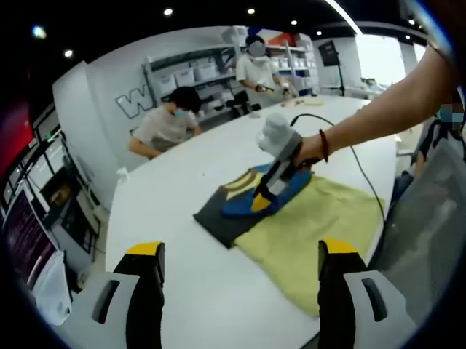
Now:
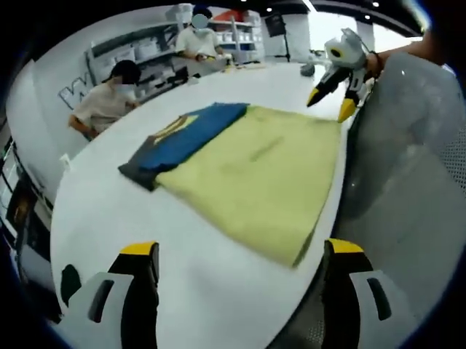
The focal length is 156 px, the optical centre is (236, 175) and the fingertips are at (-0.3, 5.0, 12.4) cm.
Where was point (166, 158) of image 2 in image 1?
[239, 218]
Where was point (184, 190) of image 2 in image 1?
[259, 257]
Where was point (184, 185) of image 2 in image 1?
[258, 251]
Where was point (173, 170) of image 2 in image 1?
[247, 233]
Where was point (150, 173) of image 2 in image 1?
[225, 230]
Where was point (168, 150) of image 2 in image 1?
[240, 209]
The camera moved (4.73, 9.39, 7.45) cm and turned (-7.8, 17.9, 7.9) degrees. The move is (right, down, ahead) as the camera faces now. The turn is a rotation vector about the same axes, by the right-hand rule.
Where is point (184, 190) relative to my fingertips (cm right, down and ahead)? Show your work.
Same point in image 1: (259, 257)
Lens distortion: too large to triangulate
Estimated depth ≈ 21.1 cm
Right of the camera ≈ -7.4 cm
Down from the camera ≈ 2.0 cm
From the fingertips = (right, down, depth) - fingertips = (-7.4, 2.0, 21.1) - (-0.3, 5.0, 12.4) = (-7.1, -3.0, 8.7) cm
Between the fingers? no
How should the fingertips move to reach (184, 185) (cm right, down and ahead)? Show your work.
Same point in image 1: (258, 251)
Lens distortion: too large to triangulate
Estimated depth ≈ 21.8 cm
Right of the camera ≈ -7.6 cm
Down from the camera ≈ 1.4 cm
From the fingertips = (right, down, depth) - fingertips = (-7.6, 1.4, 21.8) - (-0.3, 5.0, 12.4) = (-7.3, -3.6, 9.4) cm
Between the fingers? no
